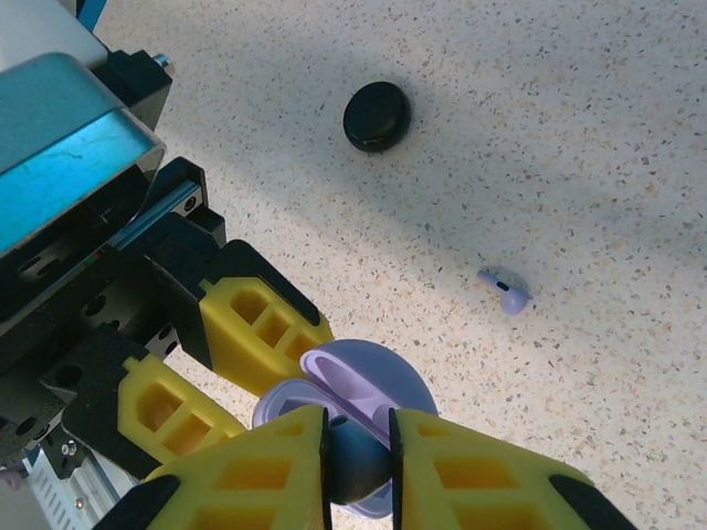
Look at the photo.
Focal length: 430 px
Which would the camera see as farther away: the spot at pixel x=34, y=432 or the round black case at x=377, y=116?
It's the round black case at x=377, y=116.
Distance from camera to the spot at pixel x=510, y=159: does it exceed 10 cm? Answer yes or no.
yes
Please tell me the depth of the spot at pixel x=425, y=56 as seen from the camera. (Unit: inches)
I'd say 11.9 in.
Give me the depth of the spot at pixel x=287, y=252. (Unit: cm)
Maybe 33.3 cm.
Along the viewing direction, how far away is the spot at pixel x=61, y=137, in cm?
Approximately 6.9 cm.
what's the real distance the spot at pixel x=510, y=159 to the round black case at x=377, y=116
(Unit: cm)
Just about 9.3 cm.
